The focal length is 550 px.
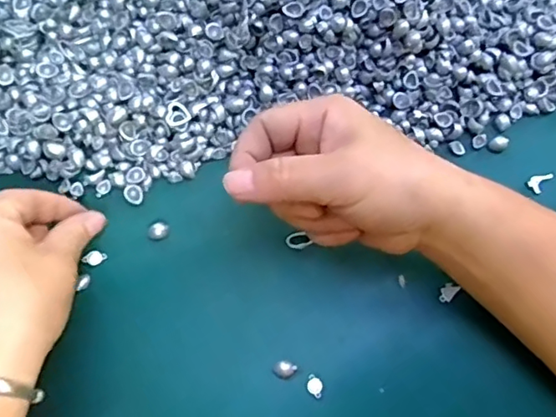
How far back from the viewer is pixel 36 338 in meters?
0.268

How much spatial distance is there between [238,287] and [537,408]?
0.184 metres

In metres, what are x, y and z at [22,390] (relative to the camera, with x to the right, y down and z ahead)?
(-0.117, 0.084, 0.267)

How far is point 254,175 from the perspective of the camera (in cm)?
25.6

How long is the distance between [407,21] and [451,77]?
0.047 meters

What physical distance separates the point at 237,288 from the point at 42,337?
0.104 m

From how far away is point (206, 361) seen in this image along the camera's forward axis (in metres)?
0.315

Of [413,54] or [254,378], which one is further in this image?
[413,54]

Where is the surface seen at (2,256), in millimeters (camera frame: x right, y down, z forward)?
(-127, 22, 269)

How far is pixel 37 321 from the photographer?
0.884ft

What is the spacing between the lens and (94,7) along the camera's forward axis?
1.145 feet

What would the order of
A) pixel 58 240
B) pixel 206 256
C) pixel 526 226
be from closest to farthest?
1. pixel 526 226
2. pixel 58 240
3. pixel 206 256

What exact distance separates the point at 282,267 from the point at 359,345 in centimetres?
6.4

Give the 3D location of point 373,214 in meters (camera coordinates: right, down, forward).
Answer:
(0.044, 0.003, 0.251)

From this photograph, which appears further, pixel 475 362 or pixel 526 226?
pixel 475 362

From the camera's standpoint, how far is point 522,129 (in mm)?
348

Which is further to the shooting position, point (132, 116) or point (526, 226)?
point (132, 116)

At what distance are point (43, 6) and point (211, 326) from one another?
22.0 centimetres

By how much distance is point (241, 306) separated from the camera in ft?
1.059

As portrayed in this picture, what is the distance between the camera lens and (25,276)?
27.1 cm

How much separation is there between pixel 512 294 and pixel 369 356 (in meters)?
0.090

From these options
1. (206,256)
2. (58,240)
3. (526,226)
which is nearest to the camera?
(526,226)

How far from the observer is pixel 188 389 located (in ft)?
1.024
